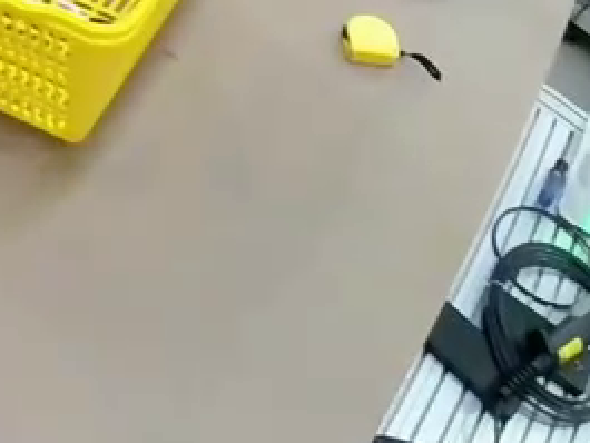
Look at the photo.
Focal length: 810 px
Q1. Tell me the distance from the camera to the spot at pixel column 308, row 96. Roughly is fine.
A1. As far as I can tell, the spot at pixel column 308, row 96 is 826 mm from the camera.

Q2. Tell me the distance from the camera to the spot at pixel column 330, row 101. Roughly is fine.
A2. As far as I can tell, the spot at pixel column 330, row 101 is 833 mm from the camera.

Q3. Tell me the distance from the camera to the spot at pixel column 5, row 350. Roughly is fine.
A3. As far as I can tell, the spot at pixel column 5, row 350 is 592 mm from the camera.

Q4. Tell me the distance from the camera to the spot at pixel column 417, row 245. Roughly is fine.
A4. As far as I can tell, the spot at pixel column 417, row 245 is 770 mm from the camera.

